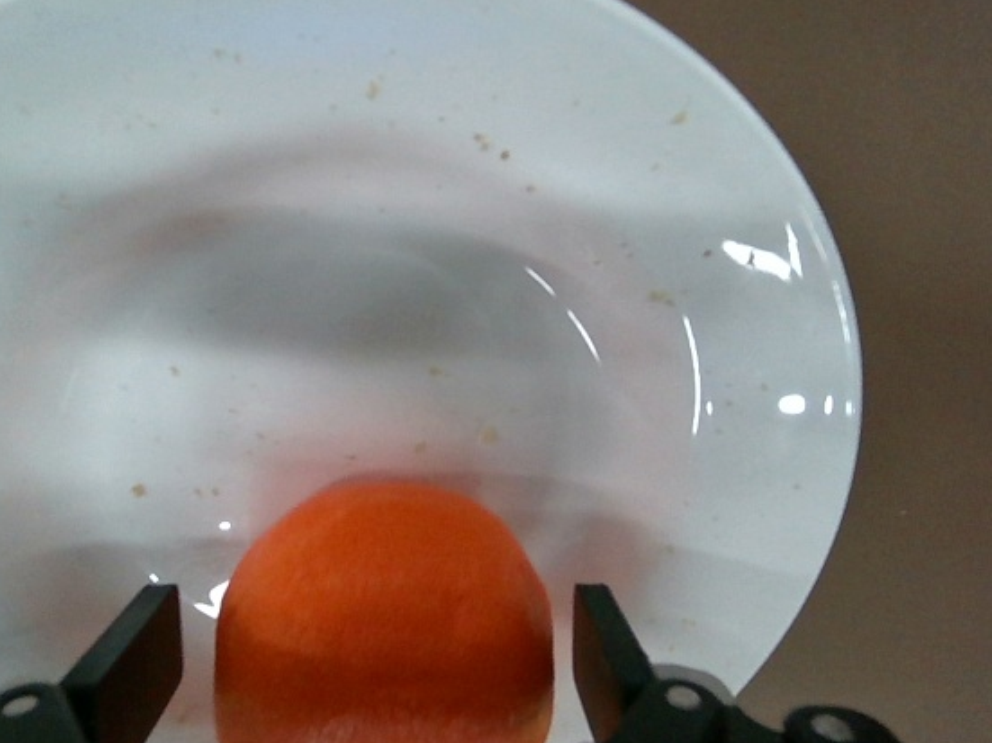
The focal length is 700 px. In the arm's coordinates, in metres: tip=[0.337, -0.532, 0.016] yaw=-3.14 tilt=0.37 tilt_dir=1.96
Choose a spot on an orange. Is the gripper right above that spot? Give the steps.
Orange: pixel (386, 626)
Where the gripper would land: (370, 544)
Gap right in the picture ≈ 0.000 m
Gap up in the picture ≈ 0.022 m, ignoring height (the point only appears below the landing spot because of the viewpoint)
Picture right, in the arm's axes = (cos(yaw), sin(yaw)) = (cos(-3.14), sin(-3.14)) = (-1.000, -0.002)
Picture up, in the arm's axes = (-sin(yaw), cos(yaw)) = (0.002, -1.000)
Move = gap right * picture right + gap up * picture up = 0.000 * (-1.000, -0.002) + 0.022 * (0.002, -1.000) = (0.000, -0.022) m
Goal = tip + move = (0.337, -0.532) + (0.000, -0.022) = (0.337, -0.554) m
Distance to move = sqrt(0.000^2 + (-0.022)^2) = 0.022 m
Lined up (within 0.02 m)? 0.022 >= 0.02, so no
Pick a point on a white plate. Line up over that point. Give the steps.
White plate: pixel (229, 218)
Where the gripper would land: (370, 544)
Gap right in the picture ≈ -0.024 m
Gap up in the picture ≈ 0.088 m
Picture right, in the arm's axes = (cos(yaw), sin(yaw)) = (cos(-3.14), sin(-3.14)) = (-1.000, -0.002)
Picture up, in the arm's axes = (-sin(yaw), cos(yaw)) = (0.002, -1.000)
Move = gap right * picture right + gap up * picture up = -0.024 * (-1.000, -0.002) + 0.088 * (0.002, -1.000) = (0.024, -0.088) m
Goal = tip + move = (0.337, -0.532) + (0.024, -0.088) = (0.361, -0.620) m
Distance to move = sqrt(0.024^2 + (-0.088)^2) = 0.091 m
Lined up already (within 0.02 m)? 0.091 >= 0.02, so no
